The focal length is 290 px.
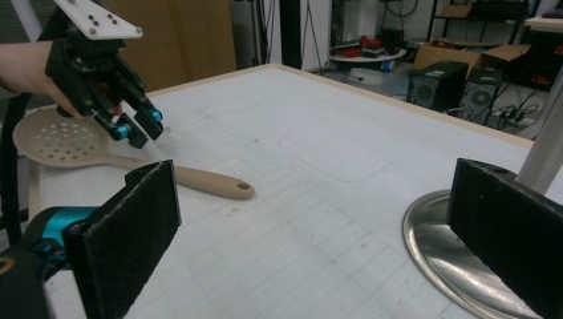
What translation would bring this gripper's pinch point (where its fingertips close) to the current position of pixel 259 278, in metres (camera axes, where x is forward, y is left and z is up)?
(0.109, 0.025, -0.083)

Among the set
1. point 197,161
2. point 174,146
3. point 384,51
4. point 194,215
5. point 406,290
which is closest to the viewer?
point 406,290

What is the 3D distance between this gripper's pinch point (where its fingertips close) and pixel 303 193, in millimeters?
196

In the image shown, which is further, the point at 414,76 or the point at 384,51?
the point at 384,51

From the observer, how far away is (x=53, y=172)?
0.369 meters

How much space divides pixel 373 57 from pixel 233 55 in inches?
57.70

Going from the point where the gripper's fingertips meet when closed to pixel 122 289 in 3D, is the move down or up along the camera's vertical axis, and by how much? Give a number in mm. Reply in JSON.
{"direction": "down", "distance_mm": 20}

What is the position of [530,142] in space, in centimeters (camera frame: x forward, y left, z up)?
(37.1, -32.4, 2.3)

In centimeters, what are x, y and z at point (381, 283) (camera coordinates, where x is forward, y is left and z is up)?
(21.2, -7.5, -9.1)

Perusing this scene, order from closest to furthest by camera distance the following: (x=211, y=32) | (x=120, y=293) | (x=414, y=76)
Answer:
(x=120, y=293) < (x=414, y=76) < (x=211, y=32)

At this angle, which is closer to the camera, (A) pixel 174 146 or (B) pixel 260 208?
(B) pixel 260 208

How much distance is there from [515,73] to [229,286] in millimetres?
2732

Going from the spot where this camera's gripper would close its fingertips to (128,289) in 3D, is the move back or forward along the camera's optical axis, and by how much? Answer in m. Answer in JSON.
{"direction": "back", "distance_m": 0.047}

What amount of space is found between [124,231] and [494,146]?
433mm

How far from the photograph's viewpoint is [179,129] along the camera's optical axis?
0.456 metres

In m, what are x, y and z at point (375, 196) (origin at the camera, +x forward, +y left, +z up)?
(0.296, -0.097, -0.037)

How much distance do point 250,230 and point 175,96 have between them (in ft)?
1.382

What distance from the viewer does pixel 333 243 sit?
246mm

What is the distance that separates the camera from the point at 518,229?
6.9 cm

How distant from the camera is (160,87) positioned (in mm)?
1812

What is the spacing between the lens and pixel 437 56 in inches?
89.14

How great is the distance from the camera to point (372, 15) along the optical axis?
9.508 ft

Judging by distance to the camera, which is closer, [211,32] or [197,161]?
[197,161]

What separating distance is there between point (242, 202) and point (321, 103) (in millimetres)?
286

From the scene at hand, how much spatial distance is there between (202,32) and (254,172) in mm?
1759

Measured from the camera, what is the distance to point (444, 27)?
2869 millimetres

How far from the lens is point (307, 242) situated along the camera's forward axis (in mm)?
249
